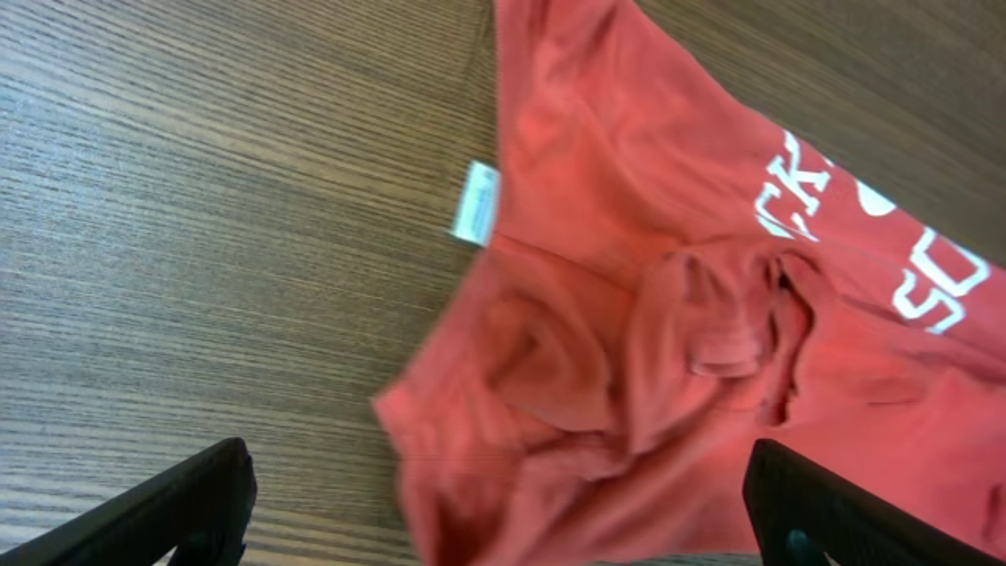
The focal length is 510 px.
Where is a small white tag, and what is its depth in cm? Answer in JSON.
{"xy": [477, 206], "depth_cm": 21.5}
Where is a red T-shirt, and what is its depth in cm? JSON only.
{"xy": [711, 301], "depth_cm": 24.3}
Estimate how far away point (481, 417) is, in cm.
20.7
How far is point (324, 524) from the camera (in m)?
0.194
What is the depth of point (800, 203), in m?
0.261
